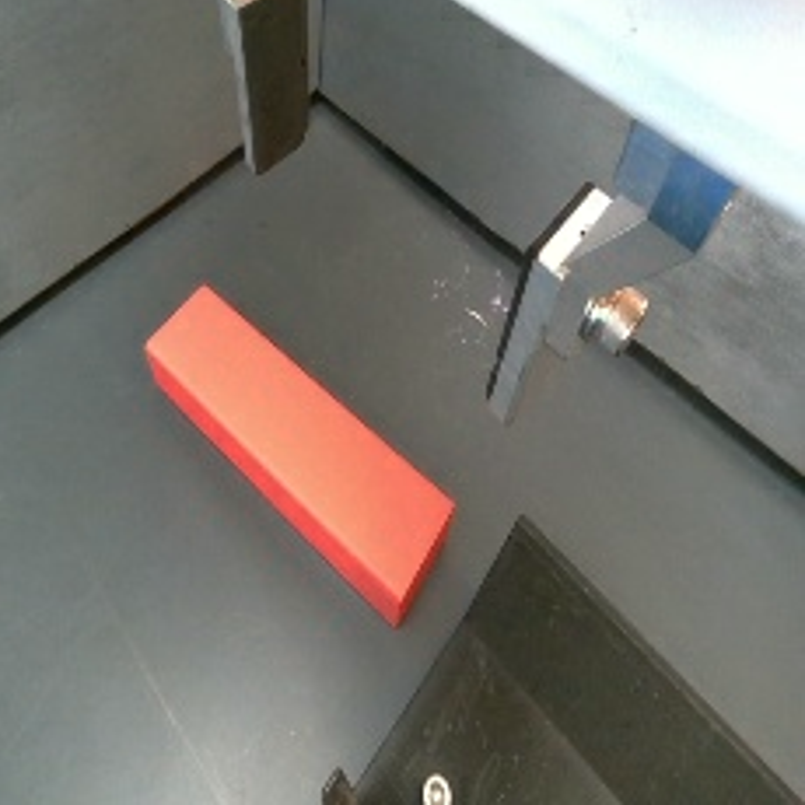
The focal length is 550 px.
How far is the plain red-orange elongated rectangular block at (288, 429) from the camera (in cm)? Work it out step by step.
True span ≈ 15.1 cm
Opposite edges: (174, 315), (426, 568)
Span in the image = √((426 - 174)² + (568 - 315)²) = 357 px
Depth = focal length × true span / span in the image = 550 × 15.1 / 357 = 23.3 cm
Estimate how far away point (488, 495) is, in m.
0.255
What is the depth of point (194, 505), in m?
0.252
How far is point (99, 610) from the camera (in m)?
0.230
